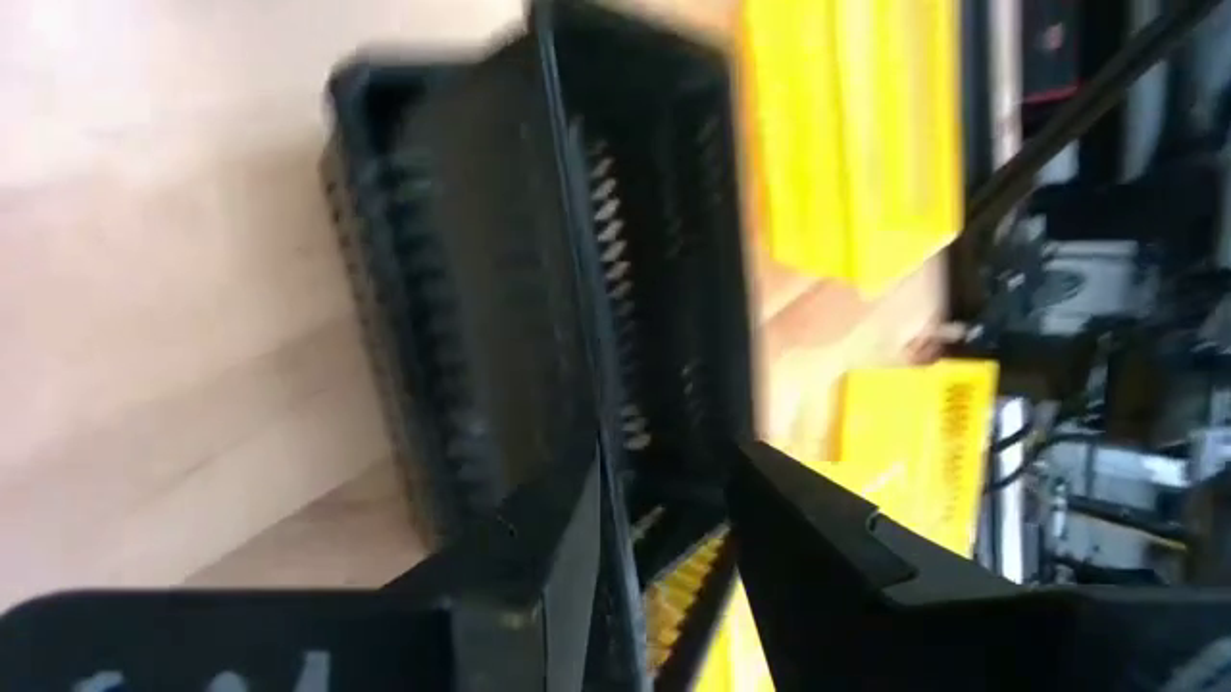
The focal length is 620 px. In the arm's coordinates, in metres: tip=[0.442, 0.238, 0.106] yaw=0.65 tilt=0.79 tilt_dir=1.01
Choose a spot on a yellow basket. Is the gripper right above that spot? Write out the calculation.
Yellow basket: pixel (849, 64)
Spot straight below the gripper: (528, 416)
Error right in the picture ≈ 0.167 m
Error up in the picture ≈ 0.119 m
Picture right, in the arm's axes = (cos(yaw), sin(yaw)) = (cos(0.65), sin(0.65)) = (0.796, 0.605)
Picture up, in the arm's axes = (-sin(yaw), cos(yaw)) = (-0.605, 0.796)
Move = error right × picture right + error up × picture up = 0.167 × (0.796, 0.605) + 0.119 × (-0.605, 0.796) = (0.061, 0.196) m
Target = tip + move = (0.442, 0.238) + (0.061, 0.196) = (0.503, 0.434) m
Length of the move = √(0.061² + 0.196²) = 0.205 m
Lined up (within 0.02 m)? 0.205 ≥ 0.02, so no
